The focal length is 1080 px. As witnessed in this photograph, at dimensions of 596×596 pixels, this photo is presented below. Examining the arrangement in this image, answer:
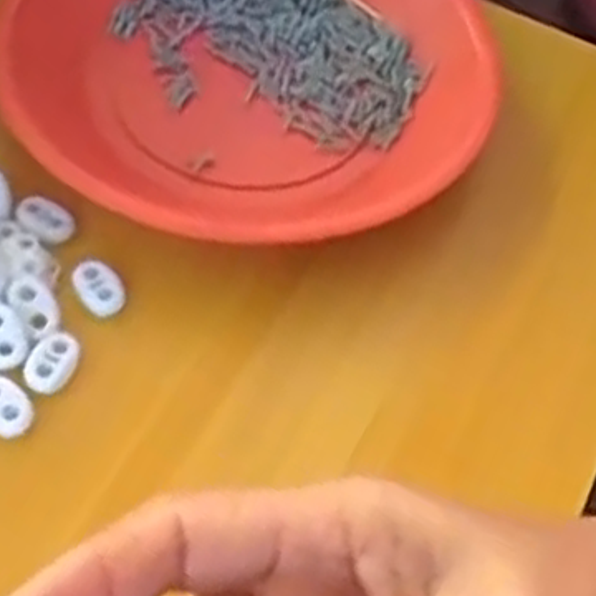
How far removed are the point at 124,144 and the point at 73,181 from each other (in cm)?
4.3

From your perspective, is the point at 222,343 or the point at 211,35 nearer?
the point at 222,343

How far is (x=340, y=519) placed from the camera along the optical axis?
0.746ft

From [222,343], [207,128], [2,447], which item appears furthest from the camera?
[207,128]

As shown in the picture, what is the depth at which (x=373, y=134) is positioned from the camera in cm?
43.4

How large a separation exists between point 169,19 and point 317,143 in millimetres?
89

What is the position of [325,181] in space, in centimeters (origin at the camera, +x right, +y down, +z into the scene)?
(1.0, -4.5, 41.5)

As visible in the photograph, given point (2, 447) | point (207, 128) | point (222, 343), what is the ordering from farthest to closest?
point (207, 128) → point (222, 343) → point (2, 447)

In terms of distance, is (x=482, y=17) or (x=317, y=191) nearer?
(x=317, y=191)

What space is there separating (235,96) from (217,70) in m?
0.015

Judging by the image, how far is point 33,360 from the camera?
354 mm

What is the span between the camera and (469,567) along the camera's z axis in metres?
0.220

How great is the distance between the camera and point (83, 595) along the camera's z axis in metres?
0.208

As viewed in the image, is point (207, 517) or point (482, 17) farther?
point (482, 17)

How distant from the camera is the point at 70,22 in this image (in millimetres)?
433

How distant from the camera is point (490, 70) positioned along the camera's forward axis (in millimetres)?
434

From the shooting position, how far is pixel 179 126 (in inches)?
16.74

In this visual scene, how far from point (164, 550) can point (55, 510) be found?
5.04 inches

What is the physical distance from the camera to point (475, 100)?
1.381 ft

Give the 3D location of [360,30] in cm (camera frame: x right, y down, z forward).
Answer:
(2.7, -11.5, 46.5)

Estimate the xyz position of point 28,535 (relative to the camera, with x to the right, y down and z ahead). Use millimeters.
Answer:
(-83, 73, 330)

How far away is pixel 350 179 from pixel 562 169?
10.3 centimetres

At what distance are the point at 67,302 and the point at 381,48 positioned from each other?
6.90 inches
